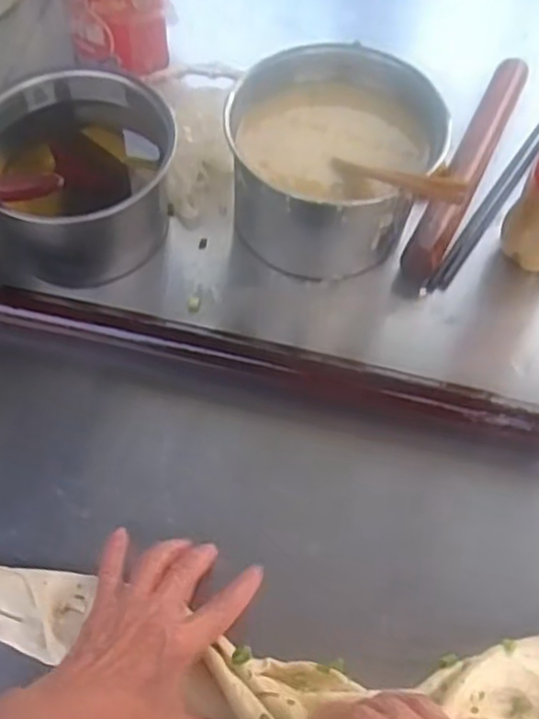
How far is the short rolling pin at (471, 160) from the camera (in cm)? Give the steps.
Edge pixels: (521, 60), (407, 287)
Physical size ≈ 23.7 cm
Apparent size = √((521 - 407)² + (287 - 60)²) = 254 px
Focal length ≈ 710 px
Distance = focal length · physical size / apparent size = 710 · 23.7 / 254 = 66.2 cm
